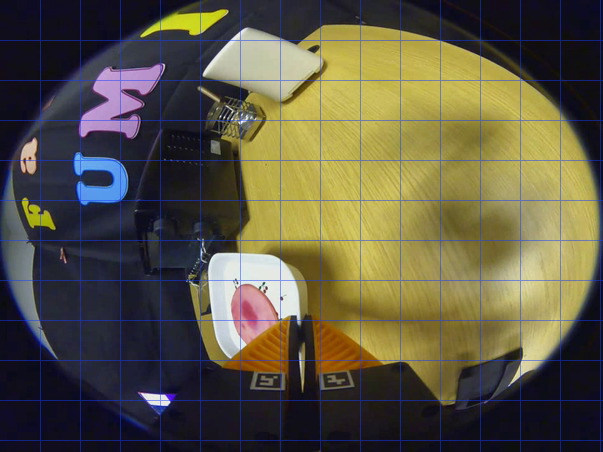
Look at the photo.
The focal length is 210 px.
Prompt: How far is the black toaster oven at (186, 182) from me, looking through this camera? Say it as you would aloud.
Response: Twenty-nine centimetres.

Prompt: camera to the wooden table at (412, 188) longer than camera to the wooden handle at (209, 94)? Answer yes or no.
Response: No.

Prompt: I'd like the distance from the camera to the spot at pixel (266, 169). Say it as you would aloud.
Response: Thirty-two centimetres.

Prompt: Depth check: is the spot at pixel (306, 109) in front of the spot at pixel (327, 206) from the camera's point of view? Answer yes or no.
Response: No.

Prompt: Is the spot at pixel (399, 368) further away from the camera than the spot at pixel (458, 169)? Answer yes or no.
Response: No.

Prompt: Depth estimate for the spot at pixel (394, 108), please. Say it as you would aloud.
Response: Fifteen centimetres.

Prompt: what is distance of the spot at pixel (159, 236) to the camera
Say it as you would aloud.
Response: Twenty-six centimetres.

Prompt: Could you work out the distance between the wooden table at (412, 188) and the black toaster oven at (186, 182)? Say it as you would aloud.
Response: Thirty-two centimetres.

